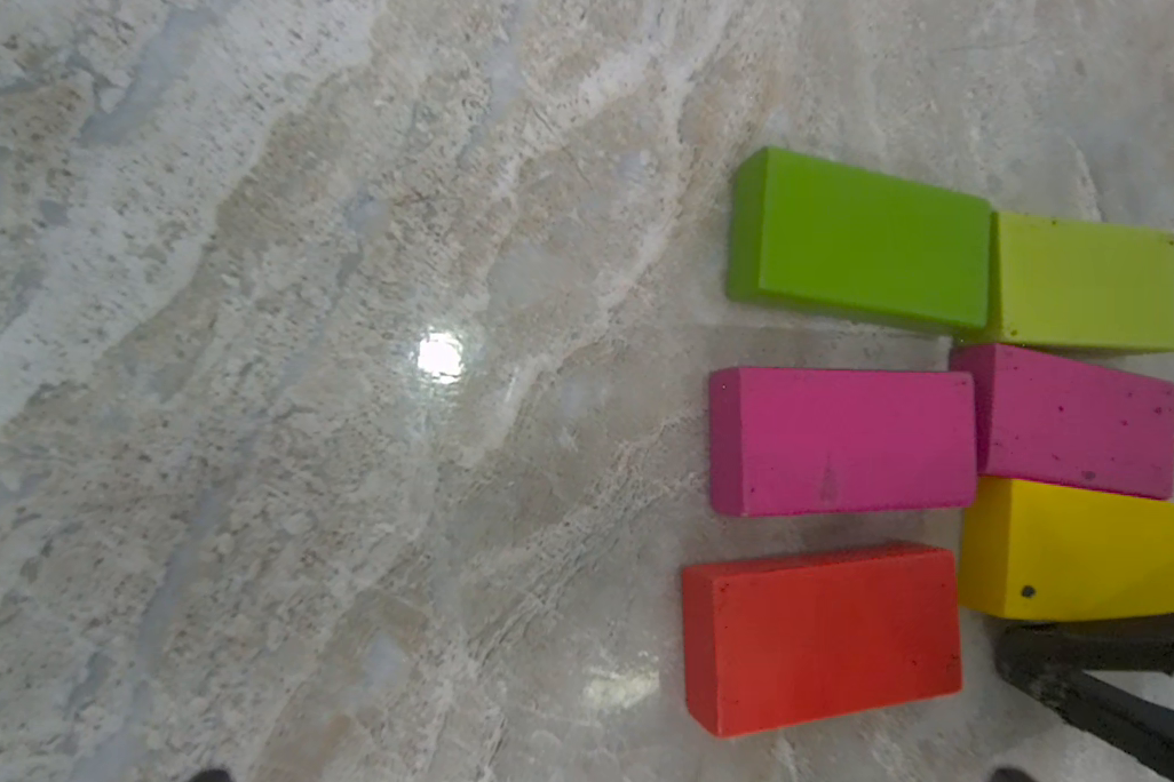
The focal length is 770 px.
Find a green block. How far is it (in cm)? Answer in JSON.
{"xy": [863, 245], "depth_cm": 16.8}
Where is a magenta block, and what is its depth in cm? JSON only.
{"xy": [1069, 421], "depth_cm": 18.4}
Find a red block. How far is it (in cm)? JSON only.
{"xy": [817, 635], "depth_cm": 15.9}
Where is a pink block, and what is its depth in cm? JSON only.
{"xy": [817, 440], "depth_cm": 16.2}
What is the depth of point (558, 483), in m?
0.158
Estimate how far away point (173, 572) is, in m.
0.134
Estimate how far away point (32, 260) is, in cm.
13.0
